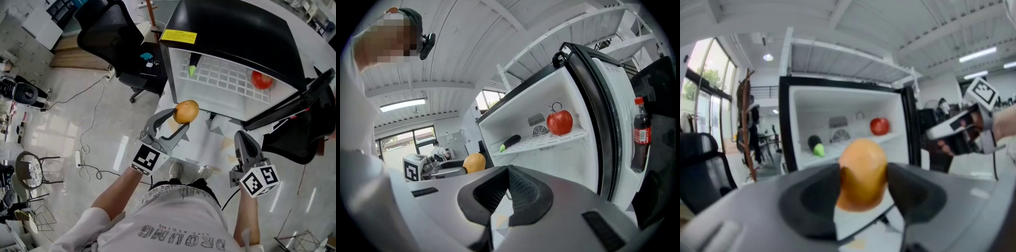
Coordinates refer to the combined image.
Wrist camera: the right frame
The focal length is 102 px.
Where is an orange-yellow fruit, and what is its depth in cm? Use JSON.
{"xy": [862, 174], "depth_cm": 9.0}
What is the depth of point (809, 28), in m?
1.199
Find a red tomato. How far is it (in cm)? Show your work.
Pixel: (880, 126)
Opposite edges: (870, 126), (890, 126)
Span in pixels = 890 − 870 = 20 px
True span ≈ 7.7 cm
Depth = focal length × true span ÷ span in pixels = 102 × 7.7 ÷ 20 = 39.3 cm
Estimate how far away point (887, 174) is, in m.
0.096
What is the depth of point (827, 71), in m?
1.281
